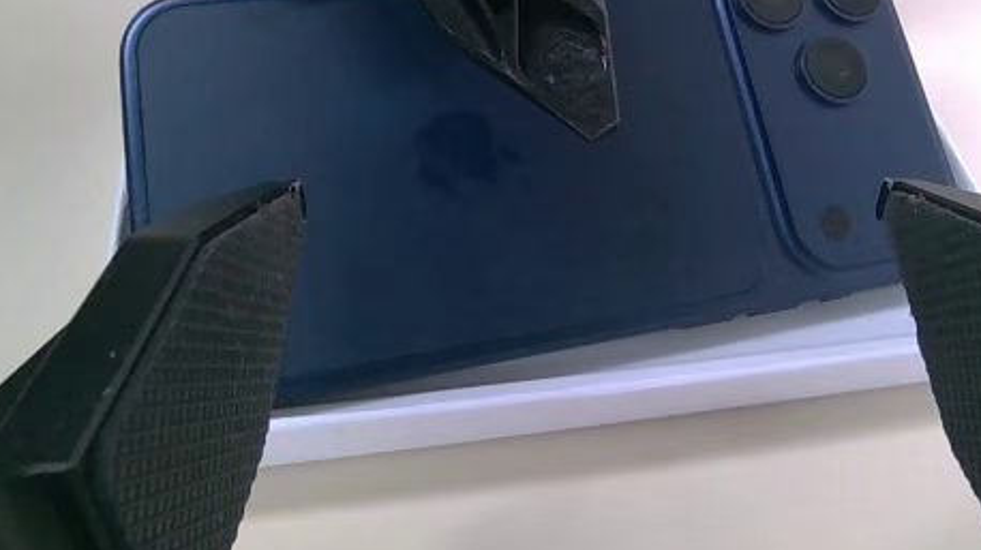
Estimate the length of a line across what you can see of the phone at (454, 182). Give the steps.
True size ~ 16.1 cm
Edges: (129, 207), (940, 146)
Size in the image = sqrt((940 - 129)**2 + (207 - 146)**2) = 813 px
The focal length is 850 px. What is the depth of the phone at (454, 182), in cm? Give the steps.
Depth = focal length * true size / size in the image = 850 * 16.1 / 813 = 16.8 cm
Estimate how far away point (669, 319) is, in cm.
15.4
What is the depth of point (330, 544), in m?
0.143
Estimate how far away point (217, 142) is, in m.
0.149
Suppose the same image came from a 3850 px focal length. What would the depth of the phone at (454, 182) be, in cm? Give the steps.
Depth = focal length * true size / size in the image = 3850 * 16.1 / 813 = 76.2 cm
